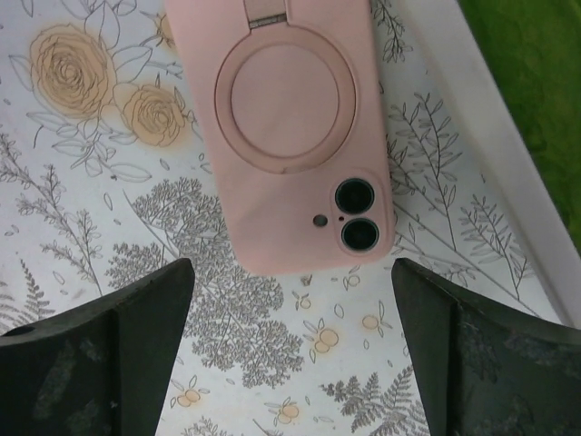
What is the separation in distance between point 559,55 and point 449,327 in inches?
3.04

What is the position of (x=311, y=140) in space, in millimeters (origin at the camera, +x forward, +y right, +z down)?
(147, 7, -34)

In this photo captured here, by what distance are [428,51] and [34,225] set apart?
0.672 ft

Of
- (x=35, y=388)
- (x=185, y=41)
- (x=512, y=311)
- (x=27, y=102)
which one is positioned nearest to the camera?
(x=35, y=388)

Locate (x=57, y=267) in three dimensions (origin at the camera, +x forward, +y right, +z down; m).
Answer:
(0.194, -0.131, 0.025)

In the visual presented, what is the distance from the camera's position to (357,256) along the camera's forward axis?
0.526ft

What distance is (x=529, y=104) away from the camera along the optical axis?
0.105m

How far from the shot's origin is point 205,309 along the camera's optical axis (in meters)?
0.194

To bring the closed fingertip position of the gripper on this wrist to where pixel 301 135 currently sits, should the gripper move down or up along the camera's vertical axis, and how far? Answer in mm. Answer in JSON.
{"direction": "up", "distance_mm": 55}

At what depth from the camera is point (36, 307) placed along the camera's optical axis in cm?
20.5

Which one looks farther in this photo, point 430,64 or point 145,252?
point 145,252

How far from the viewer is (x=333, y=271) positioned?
17.9 cm

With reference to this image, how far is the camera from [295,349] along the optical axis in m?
0.198

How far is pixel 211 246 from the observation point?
0.181 metres

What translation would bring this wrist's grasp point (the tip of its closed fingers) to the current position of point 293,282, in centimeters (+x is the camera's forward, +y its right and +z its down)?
(3.5, 0.2, 1.2)

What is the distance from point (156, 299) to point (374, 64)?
11.6cm

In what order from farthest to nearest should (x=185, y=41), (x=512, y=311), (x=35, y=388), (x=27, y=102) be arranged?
(x=27, y=102)
(x=185, y=41)
(x=512, y=311)
(x=35, y=388)

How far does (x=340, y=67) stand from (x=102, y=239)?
0.146 m

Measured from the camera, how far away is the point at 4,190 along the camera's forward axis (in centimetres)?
18.1

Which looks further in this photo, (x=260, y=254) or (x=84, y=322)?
(x=260, y=254)

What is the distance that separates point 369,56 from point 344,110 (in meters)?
0.022

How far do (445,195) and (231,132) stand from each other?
9.9 centimetres

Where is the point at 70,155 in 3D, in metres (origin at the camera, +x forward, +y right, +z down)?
(0.171, -0.109, -0.032)

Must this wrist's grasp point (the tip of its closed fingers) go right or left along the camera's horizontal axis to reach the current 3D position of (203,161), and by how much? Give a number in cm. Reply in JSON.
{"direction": "left", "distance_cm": 4.0}

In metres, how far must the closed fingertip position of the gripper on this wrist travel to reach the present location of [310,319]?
0.054

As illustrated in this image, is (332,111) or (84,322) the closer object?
(84,322)

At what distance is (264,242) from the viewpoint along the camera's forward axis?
16.4 centimetres
